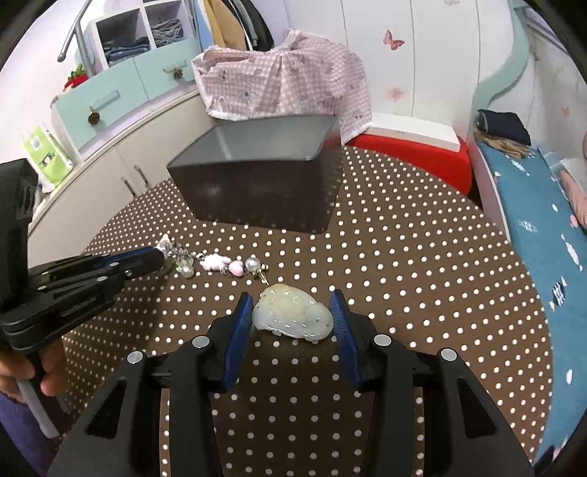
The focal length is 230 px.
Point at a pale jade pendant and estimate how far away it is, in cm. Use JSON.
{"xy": [291, 314], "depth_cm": 11.2}
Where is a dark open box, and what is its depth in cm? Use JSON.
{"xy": [256, 180], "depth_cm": 15.9}
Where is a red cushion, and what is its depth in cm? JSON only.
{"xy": [414, 154], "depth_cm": 97.2}
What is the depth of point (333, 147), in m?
0.175
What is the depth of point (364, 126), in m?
1.042
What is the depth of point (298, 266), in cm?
16.6
